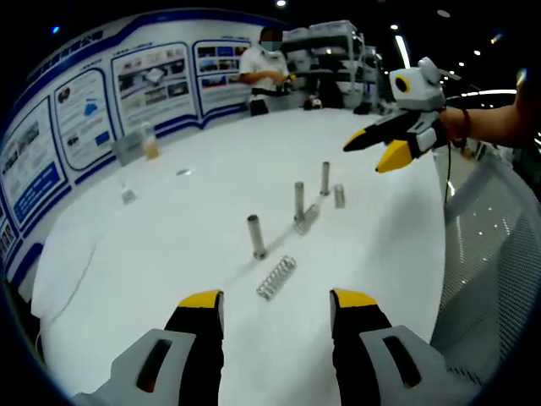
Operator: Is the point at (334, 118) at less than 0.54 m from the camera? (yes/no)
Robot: No.
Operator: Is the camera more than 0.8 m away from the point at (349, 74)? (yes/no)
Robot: Yes.
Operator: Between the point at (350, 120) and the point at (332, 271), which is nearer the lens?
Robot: The point at (332, 271).
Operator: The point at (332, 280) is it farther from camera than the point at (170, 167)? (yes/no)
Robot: No.
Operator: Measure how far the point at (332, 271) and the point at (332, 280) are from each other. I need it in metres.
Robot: 0.012 m.
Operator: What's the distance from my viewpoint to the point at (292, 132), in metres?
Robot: 0.694 m.
